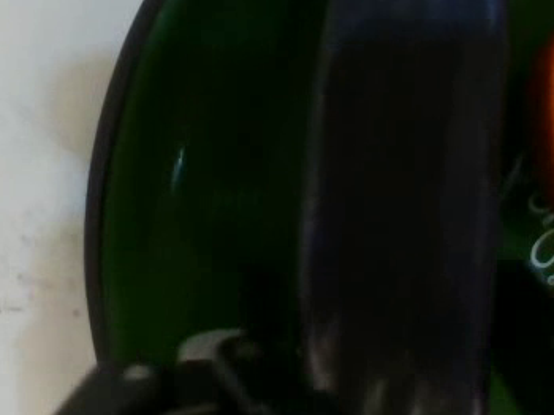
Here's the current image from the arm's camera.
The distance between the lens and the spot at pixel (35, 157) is 0.235 m.
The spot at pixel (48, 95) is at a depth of 0.233 m.
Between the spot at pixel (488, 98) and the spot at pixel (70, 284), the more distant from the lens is the spot at pixel (70, 284).
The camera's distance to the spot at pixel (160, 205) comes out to 0.215 m.
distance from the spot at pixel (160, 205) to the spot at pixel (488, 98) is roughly 0.082 m
